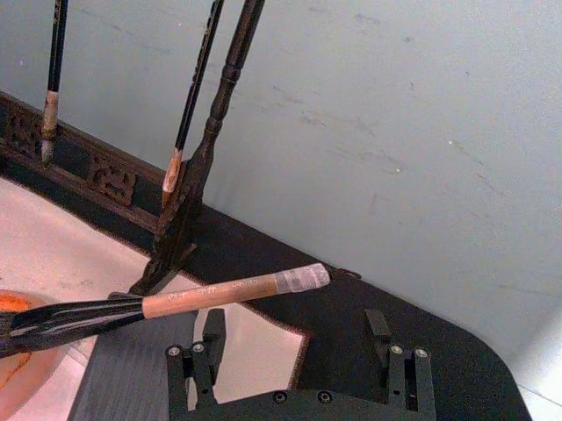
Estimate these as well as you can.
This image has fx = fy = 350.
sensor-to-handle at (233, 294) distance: 0.173 metres
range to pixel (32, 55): 0.498 metres
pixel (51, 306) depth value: 0.175 metres
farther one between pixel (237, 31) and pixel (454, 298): Pixel (454, 298)
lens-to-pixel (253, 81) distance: 0.423 metres
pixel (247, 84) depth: 0.426 metres
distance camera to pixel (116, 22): 0.444 metres
